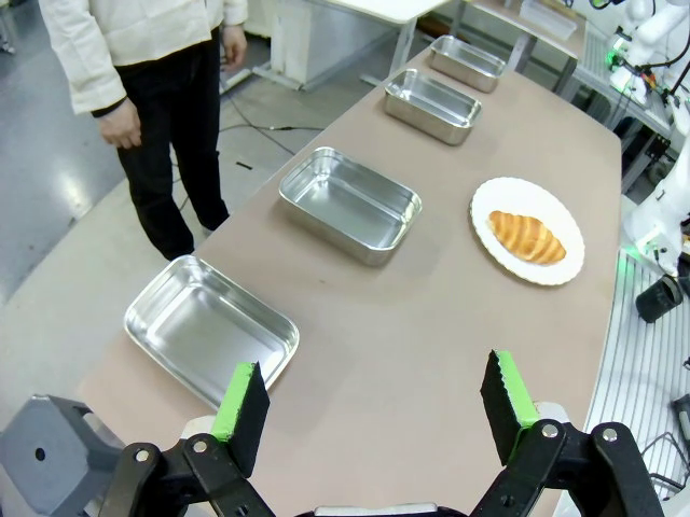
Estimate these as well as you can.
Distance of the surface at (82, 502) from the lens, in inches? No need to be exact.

about 26 inches

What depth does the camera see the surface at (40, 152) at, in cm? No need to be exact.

about 171 centimetres

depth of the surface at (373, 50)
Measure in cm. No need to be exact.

about 257 centimetres

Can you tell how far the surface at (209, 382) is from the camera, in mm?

about 427 millimetres

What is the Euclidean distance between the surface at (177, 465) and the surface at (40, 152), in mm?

about 2468 millimetres

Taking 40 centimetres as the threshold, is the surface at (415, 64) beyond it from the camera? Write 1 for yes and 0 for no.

1

